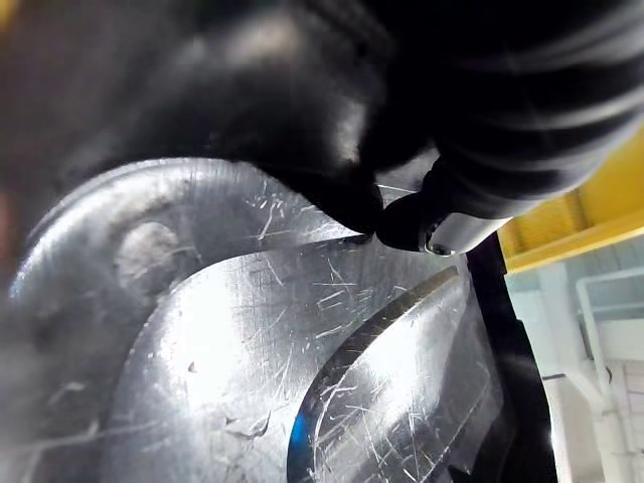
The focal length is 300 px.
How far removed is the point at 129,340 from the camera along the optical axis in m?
0.066

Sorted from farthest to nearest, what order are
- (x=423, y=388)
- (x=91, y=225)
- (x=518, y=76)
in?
(x=423, y=388), (x=91, y=225), (x=518, y=76)

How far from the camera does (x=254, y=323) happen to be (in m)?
0.078

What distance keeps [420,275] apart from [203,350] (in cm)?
8.2

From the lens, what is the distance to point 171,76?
0.058m

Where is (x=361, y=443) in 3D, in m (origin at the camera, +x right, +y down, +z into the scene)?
(0.010, 0.060, 0.095)

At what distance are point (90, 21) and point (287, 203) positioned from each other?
0.050 meters

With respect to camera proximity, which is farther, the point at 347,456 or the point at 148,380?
the point at 347,456

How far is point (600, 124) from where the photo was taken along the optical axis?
0.135 ft

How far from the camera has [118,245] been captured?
0.213ft

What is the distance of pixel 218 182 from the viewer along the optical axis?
75mm

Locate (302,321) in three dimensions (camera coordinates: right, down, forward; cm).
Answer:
(-0.8, 2.0, 8.5)

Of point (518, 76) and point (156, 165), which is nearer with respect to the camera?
point (518, 76)

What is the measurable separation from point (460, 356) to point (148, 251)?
0.130 m

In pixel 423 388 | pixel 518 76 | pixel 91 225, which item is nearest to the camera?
pixel 518 76

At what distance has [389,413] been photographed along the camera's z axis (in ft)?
0.340

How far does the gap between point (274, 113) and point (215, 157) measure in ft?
0.058

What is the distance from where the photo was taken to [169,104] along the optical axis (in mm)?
62

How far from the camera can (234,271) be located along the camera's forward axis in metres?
0.078

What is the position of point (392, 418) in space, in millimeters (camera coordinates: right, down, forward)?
(22, 57, 104)

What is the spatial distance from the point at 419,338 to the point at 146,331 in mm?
93

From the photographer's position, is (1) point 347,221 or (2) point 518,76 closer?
(2) point 518,76
